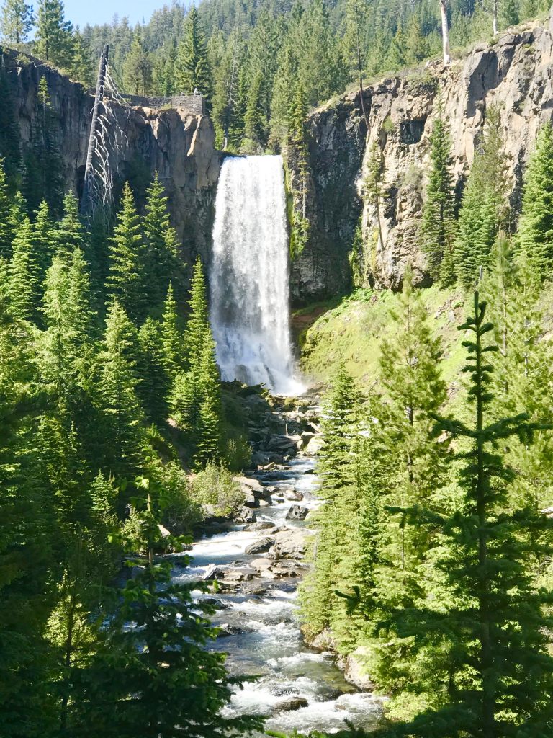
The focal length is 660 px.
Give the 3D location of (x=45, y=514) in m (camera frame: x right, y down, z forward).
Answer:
(-8.67, 5.45, 24.72)

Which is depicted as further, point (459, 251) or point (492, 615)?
point (459, 251)

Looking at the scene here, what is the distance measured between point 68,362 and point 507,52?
183 ft

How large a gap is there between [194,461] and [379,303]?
34788 mm

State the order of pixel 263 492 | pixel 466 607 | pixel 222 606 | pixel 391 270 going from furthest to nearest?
pixel 391 270
pixel 263 492
pixel 222 606
pixel 466 607

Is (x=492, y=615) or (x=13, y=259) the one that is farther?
(x=13, y=259)

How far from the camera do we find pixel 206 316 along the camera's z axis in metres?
61.2

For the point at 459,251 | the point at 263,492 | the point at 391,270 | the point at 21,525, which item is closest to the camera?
the point at 21,525

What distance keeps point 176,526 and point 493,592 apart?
30.8m

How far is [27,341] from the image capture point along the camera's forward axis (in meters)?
37.1

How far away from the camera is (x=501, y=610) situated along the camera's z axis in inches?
308

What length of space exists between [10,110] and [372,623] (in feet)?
241

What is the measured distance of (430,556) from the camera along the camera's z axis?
14.0 metres

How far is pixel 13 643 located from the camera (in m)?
11.3

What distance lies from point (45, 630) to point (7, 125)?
65689 millimetres

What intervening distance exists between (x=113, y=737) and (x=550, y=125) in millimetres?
63922

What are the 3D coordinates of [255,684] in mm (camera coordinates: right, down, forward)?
(-689, 10572, 22078)

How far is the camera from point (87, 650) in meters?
12.7

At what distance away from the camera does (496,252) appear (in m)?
36.4

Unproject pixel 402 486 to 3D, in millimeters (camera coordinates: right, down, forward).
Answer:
(4277, 3984, 22266)

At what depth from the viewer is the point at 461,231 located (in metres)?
60.3

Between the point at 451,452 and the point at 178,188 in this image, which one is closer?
the point at 451,452

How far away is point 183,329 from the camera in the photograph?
221 feet
